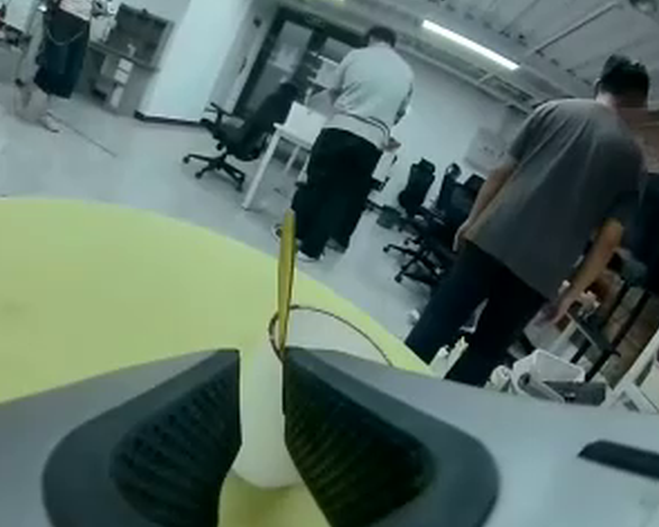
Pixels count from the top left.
Q: What's the z-distance of pixel (70,117) from the camera?
Options: 265 cm | 153 cm
A: 265 cm
Q: how far away is pixel (117,160) from pixel (70,117)
Options: 221 cm | 105 cm
A: 105 cm
Q: Which of pixel (218,59) and pixel (205,216) is at the front, depth-wise?
Options: pixel (205,216) | pixel (218,59)
A: pixel (205,216)
